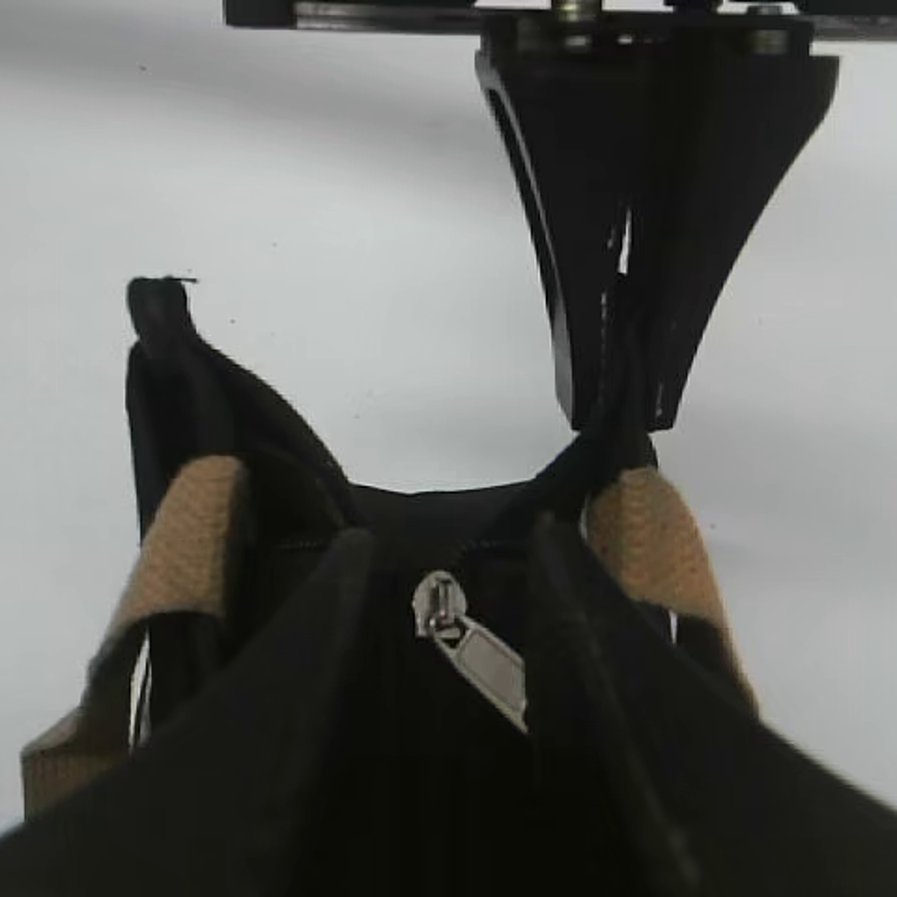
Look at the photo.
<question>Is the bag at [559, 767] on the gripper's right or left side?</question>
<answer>Right.</answer>
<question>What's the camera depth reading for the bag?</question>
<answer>~9.8 cm.</answer>
